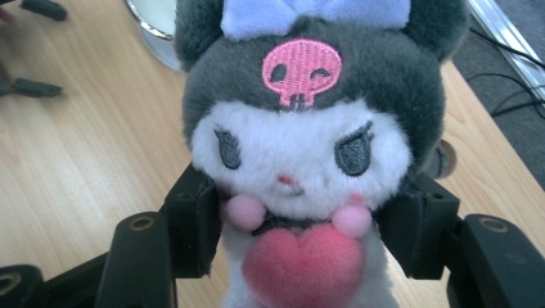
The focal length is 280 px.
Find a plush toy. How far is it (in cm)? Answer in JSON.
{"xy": [315, 95], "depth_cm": 6.8}
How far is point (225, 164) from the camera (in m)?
0.078
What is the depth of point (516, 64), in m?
0.921
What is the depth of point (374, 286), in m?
0.080
